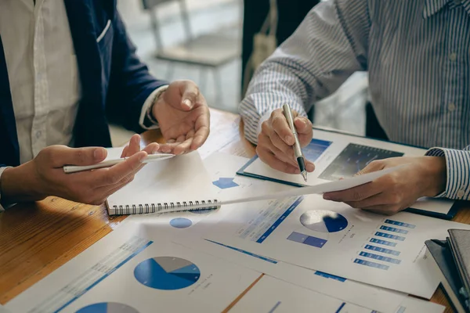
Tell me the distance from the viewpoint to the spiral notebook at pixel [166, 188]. 1.040 m
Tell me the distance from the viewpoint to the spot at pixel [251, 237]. 0.950 m
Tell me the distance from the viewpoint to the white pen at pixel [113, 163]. 0.978 m
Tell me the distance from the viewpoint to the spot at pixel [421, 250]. 0.924 m
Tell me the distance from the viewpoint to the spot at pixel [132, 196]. 1.021 m
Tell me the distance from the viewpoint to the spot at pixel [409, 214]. 0.995 m
